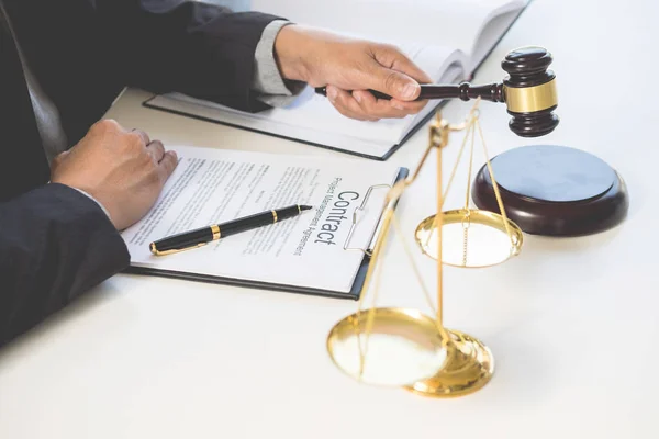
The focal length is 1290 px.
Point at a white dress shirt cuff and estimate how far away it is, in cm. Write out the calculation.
Position in the image: (271, 71)
Edges: (266, 26), (278, 105)
Apparent size = sqrt((278 - 266)^2 + (105 - 26)^2) = 80 px
Physical size: about 8.0 cm
Depth = focal length * physical size / apparent size = 1290 * 8.0 / 80 = 129.0 cm
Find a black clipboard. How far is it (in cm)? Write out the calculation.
Position in the image: (283, 286)
Edges: (123, 271), (380, 232)
Apparent size = sqrt((380 - 123)^2 + (271 - 232)^2) = 260 px
Physical size: about 20.1 cm
Depth = focal length * physical size / apparent size = 1290 * 20.1 / 260 = 99.7 cm
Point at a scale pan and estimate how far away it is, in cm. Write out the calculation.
Position in the image: (388, 347)
Edges: (327, 344), (446, 350)
Apparent size = sqrt((446 - 327)^2 + (350 - 344)^2) = 119 px
Physical size: about 7.9 cm
Depth = focal length * physical size / apparent size = 1290 * 7.9 / 119 = 85.6 cm
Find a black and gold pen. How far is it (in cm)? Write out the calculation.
Position in the image: (222, 231)
Edges: (151, 250), (310, 206)
Apparent size = sqrt((310 - 151)^2 + (250 - 206)^2) = 165 px
Physical size: about 13.5 cm
Depth = focal length * physical size / apparent size = 1290 * 13.5 / 165 = 105.5 cm
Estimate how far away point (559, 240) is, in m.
1.04
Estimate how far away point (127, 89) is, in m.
1.39
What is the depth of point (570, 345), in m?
0.93
